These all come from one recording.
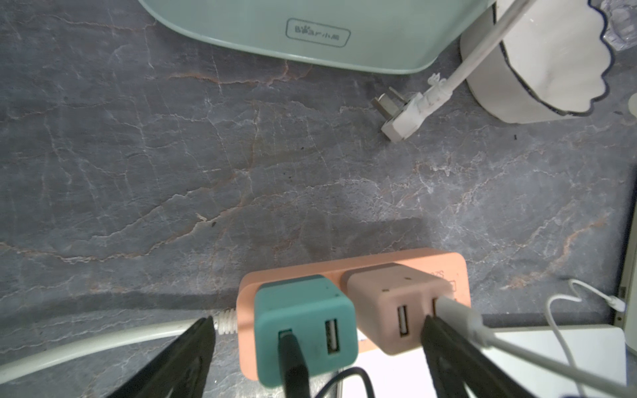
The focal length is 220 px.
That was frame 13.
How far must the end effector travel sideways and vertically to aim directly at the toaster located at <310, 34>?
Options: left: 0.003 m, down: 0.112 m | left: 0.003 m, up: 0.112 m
left: 0.003 m, up: 0.112 m
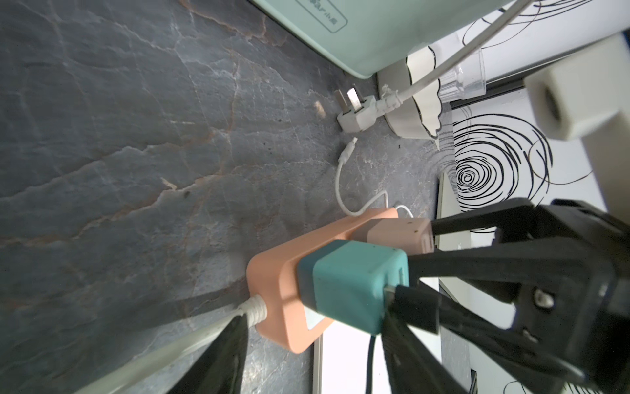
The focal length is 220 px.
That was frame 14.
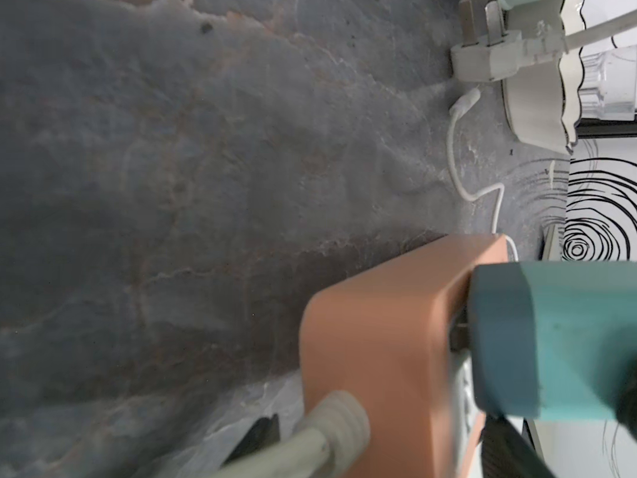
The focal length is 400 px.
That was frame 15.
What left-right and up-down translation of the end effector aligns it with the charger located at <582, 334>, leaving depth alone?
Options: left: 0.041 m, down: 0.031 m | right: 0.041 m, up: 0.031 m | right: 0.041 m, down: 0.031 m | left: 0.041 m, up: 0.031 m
right: 0.041 m, up: 0.031 m
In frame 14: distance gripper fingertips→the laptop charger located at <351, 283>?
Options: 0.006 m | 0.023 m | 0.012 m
0.023 m
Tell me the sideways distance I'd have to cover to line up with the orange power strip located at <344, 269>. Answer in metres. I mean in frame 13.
right: 0.018 m
